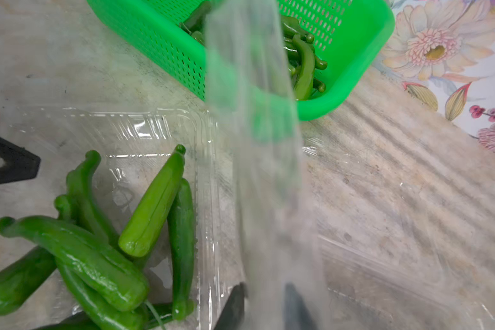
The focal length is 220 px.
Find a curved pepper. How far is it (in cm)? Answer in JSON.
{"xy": [103, 268], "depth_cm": 12.1}
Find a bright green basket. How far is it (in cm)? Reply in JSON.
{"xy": [351, 22], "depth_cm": 29.8}
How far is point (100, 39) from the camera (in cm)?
28.2
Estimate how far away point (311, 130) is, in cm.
29.2
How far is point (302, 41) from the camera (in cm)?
26.1
